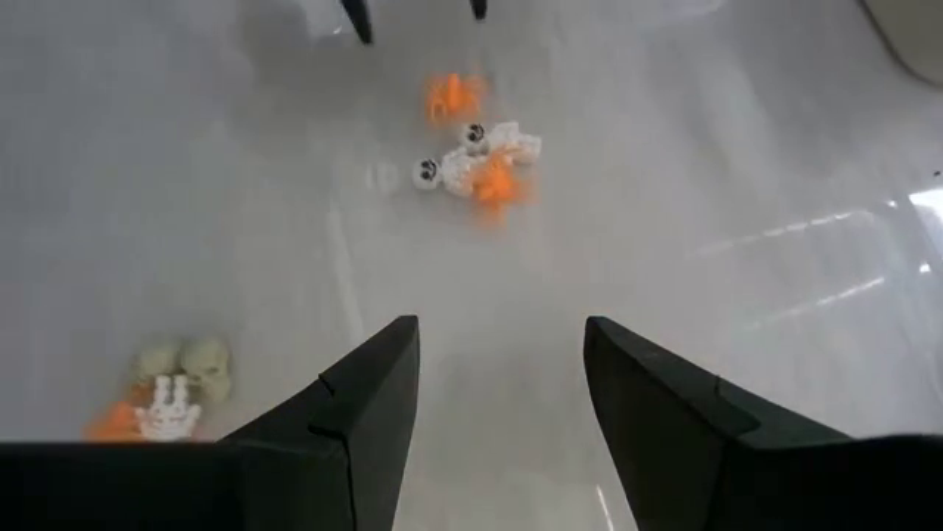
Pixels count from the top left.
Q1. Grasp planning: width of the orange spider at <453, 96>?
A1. 24 millimetres

